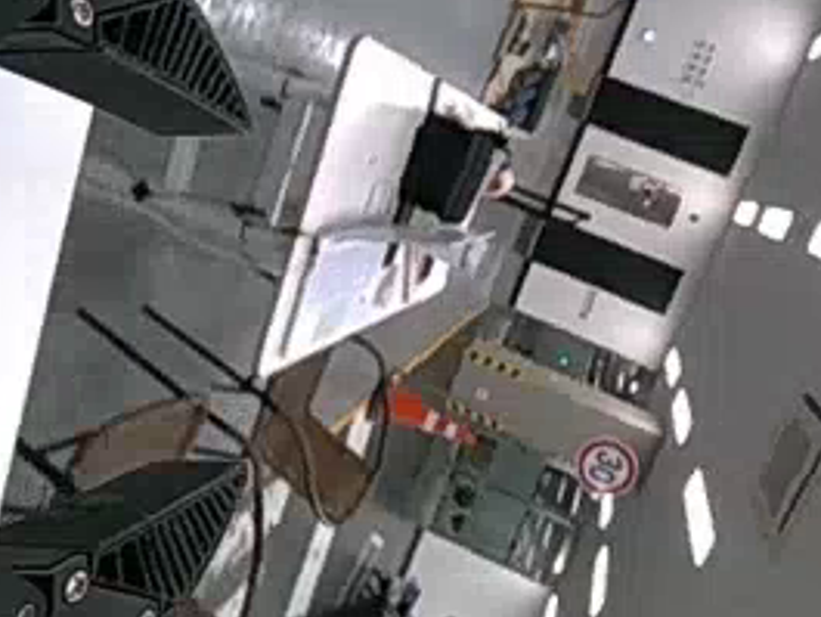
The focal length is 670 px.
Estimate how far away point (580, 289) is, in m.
9.642
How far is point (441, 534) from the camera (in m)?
11.153
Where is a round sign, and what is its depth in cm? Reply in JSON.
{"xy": [608, 460], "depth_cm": 516.8}
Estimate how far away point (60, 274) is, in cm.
165.4
